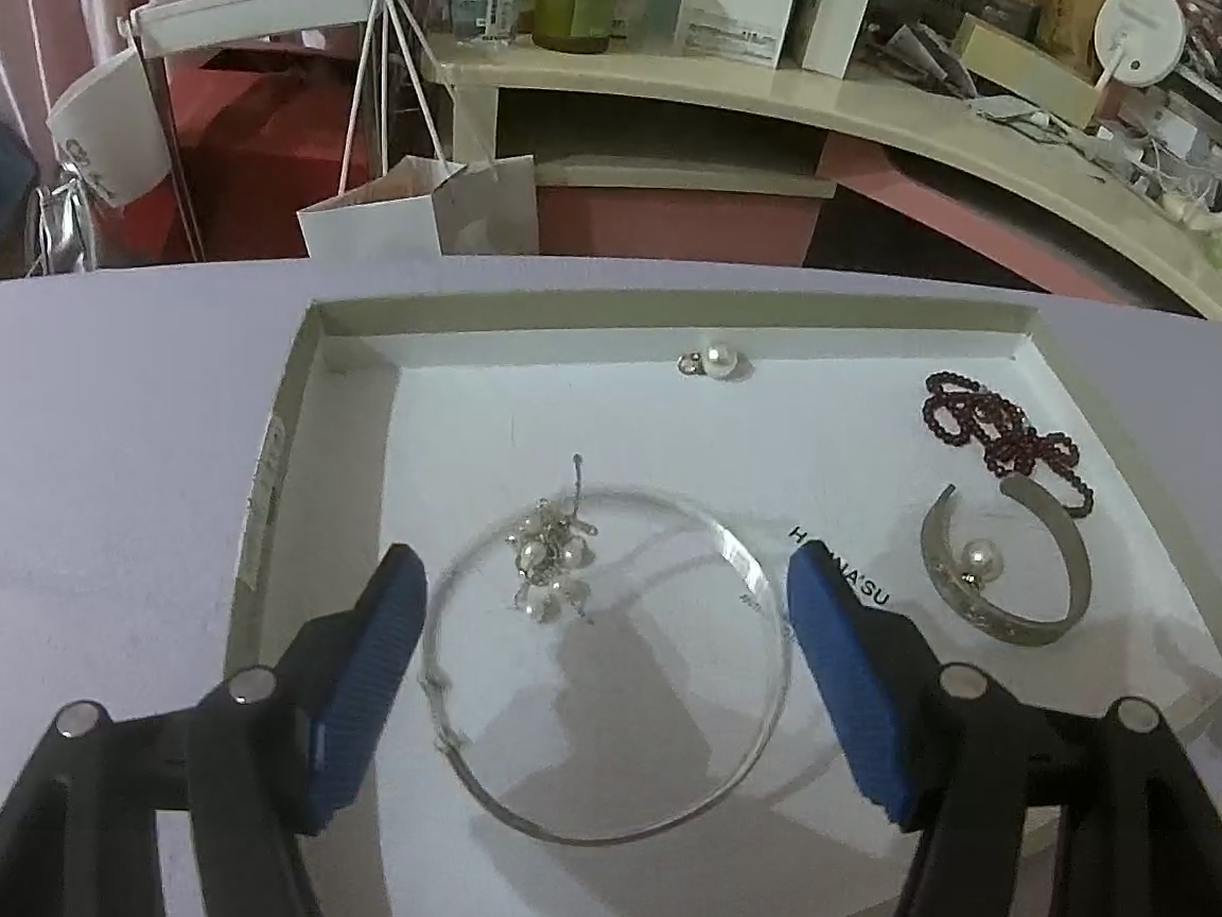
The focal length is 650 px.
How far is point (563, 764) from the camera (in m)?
0.131
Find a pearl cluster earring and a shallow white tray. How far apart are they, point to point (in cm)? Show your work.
Pearl cluster earring: pixel (548, 541), depth ≈ 17.3 cm
Shallow white tray: pixel (419, 421), depth ≈ 19.9 cm
Gap across the image ≈ 5.3 cm
Depth gap = 19.9 − 17.3 = 2.6 cm
Distance = √(gap across the image² + depth gap²) = √(5.3² + 2.6²) = 5.9 cm
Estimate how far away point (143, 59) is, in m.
0.361
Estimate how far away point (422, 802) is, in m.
0.120
